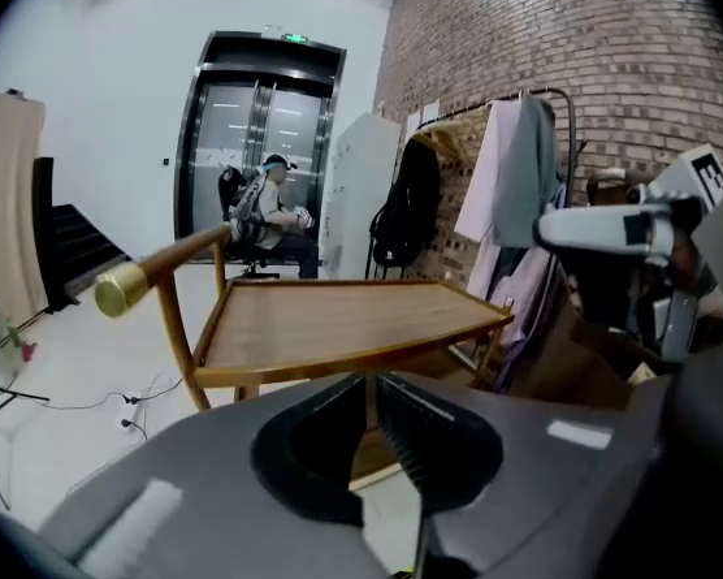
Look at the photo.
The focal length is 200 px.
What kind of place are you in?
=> An indoor room with a pale floor
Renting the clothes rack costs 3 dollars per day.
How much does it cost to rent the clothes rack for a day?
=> Renting the clothes rack costs 3 dollars per day.
Report the depth value at the point at (323,106). Measure in m.
=> 2.15 meters.
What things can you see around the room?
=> I can see a wooden cart, a rack of clothes, a seated person, glass doors and a brick wall.
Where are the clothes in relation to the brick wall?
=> The clothes are hanging on a rack next to the brick wall.
What's the 3D distance the point at (323,106) to the office chair at (229,185)? Measure in m.
=> 2.00 meters.
Which has the lower depth value, the office chair at (229,185) or the point at (320,375)?
=> The point at (320,375).
Determine whether the point at (363,210) or the point at (524,341) is closer to the camera.
=> The point at (524,341).
